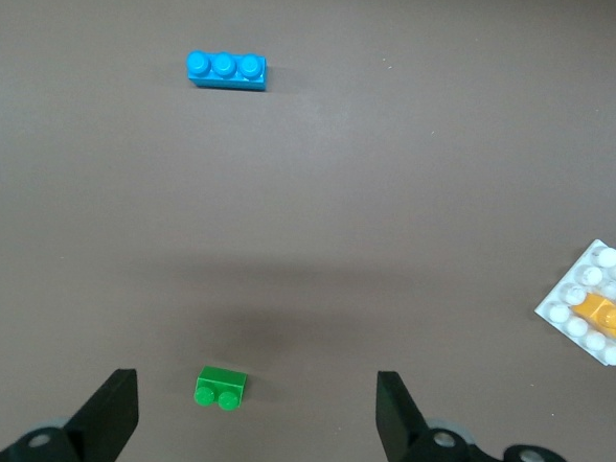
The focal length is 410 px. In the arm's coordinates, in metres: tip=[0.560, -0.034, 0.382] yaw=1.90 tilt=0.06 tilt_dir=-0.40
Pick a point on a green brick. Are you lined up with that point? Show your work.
Green brick: pixel (220, 386)
Where the gripper would land: (289, 233)
Gap right in the image: about -0.095 m
Gap up in the image: about -0.198 m
Image right, in the arm's axes = (cos(yaw), sin(yaw)) = (cos(1.90), sin(1.90)) = (-0.323, 0.946)
Image up, in the arm's axes = (-sin(yaw), cos(yaw)) = (-0.946, -0.323)
Move = gap right * image right + gap up * image up = -0.095 * (-0.323, 0.946) + (-0.198) * (-0.946, -0.323) = (0.218, -0.026) m
Target = tip + move = (0.560, -0.034) + (0.218, -0.026) = (0.778, -0.060) m
Distance to move = sqrt(0.218^2 + (-0.026)^2) = 0.220 m
Lined up (within 0.02 m)? 0.220 >= 0.02, so no
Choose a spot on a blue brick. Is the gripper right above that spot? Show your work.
Blue brick: pixel (224, 70)
Where the gripper would land: (289, 233)
Gap right in the image: about -0.072 m
Gap up in the image: about 0.205 m
Image right, in the arm's axes = (cos(yaw), sin(yaw)) = (cos(1.90), sin(1.90)) = (-0.323, 0.946)
Image up, in the arm's axes = (-sin(yaw), cos(yaw)) = (-0.946, -0.323)
Move = gap right * image right + gap up * image up = -0.072 * (-0.323, 0.946) + 0.205 * (-0.946, -0.323) = (-0.171, -0.134) m
Target = tip + move = (0.560, -0.034) + (-0.171, -0.134) = (0.389, -0.168) m
Distance to move = sqrt((-0.171)^2 + (-0.134)^2) = 0.217 m
Lined up (within 0.02 m)? 0.217 >= 0.02, so no
